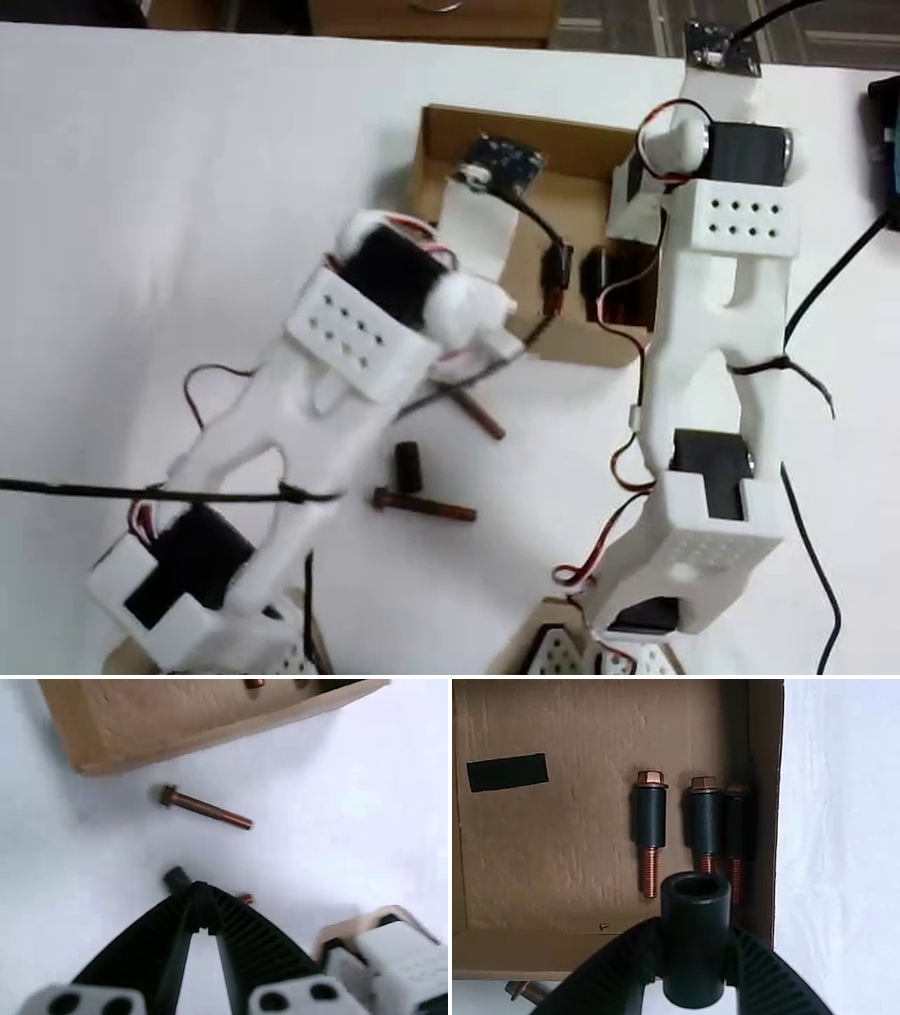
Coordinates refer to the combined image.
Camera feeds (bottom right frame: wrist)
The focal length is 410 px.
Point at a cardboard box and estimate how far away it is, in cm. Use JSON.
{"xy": [545, 955], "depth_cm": 21.5}
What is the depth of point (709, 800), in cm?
22.6
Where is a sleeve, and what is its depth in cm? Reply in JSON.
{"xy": [695, 900], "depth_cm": 12.0}
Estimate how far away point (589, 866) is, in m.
0.250
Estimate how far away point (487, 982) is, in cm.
26.5
